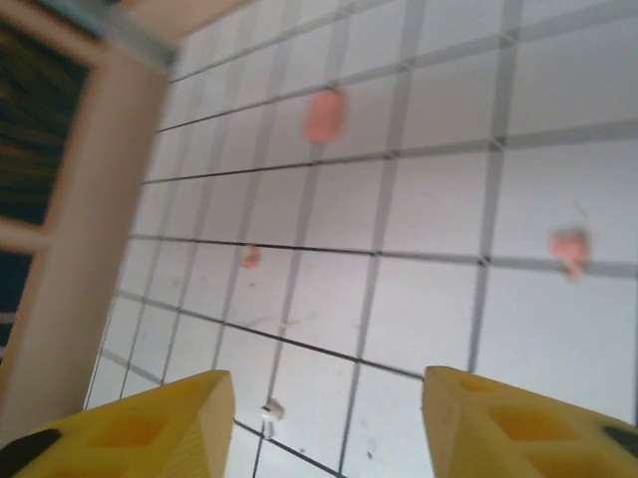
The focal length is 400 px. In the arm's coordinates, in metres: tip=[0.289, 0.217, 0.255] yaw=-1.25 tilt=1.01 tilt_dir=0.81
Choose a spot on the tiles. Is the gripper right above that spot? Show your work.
Tiles: pixel (429, 299)
Going straight down, the gripper lands at: (537, 393)
Gap right in the picture ≈ -0.067 m
Gap up in the picture ≈ 0.076 m
Picture right, in the arm's axes = (cos(yaw), sin(yaw)) = (cos(-1.25), sin(-1.25)) = (0.315, -0.949)
Picture up, in the arm's axes = (-sin(yaw), cos(yaw)) = (0.949, 0.315)
Move = gap right × picture right + gap up × picture up = -0.067 × (0.315, -0.949) + 0.076 × (0.949, 0.315) = (0.051, 0.088) m
Goal = tip + move = (0.289, 0.217) + (0.051, 0.088) = (0.340, 0.305) m
Distance to move = √(0.051² + 0.088²) = 0.102 m
Lined up (within 0.02 m)? 0.102 ≥ 0.02, so no
